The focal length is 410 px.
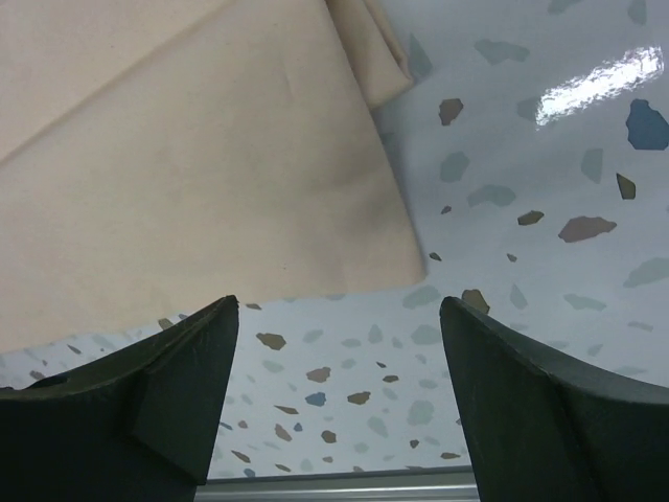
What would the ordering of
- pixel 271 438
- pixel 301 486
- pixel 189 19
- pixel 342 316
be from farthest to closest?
1. pixel 301 486
2. pixel 271 438
3. pixel 342 316
4. pixel 189 19

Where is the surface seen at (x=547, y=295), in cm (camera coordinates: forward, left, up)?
(19.4, -9.7, -1.8)

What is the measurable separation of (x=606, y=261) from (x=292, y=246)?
147 millimetres

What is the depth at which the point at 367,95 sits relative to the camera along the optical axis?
0.17m

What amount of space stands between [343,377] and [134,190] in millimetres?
166

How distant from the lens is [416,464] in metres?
0.30

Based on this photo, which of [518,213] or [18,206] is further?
[18,206]

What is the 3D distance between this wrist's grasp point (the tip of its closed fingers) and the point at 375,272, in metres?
0.07

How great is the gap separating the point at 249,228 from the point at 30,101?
12.9cm

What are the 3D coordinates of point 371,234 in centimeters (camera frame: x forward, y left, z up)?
(20.1, -1.4, 1.1)

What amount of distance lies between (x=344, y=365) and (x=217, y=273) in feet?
0.32

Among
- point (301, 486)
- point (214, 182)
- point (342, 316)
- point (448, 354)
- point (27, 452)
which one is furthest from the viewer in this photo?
point (301, 486)

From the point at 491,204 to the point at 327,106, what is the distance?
82 mm

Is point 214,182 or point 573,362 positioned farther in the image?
point 214,182

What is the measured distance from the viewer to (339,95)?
16.9 centimetres

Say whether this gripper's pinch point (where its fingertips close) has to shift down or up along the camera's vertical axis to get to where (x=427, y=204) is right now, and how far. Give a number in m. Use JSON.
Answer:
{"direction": "up", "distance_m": 0.042}

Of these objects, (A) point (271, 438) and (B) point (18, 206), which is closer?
(B) point (18, 206)

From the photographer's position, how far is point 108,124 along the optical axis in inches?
8.08

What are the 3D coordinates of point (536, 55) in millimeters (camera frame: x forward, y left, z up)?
(144, -69, 71)

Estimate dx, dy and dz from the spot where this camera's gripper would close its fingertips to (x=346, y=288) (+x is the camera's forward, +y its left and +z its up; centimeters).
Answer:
(7.4, -0.3, 0.1)

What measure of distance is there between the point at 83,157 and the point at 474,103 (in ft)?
0.66

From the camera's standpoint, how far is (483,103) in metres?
0.16

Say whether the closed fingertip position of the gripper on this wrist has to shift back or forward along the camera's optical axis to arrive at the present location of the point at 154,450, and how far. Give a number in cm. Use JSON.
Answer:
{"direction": "back", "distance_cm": 6.7}

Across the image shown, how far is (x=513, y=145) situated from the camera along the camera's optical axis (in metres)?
0.16

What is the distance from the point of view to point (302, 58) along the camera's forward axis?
165 millimetres

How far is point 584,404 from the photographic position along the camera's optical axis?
0.06 m

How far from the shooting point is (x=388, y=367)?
0.816 feet
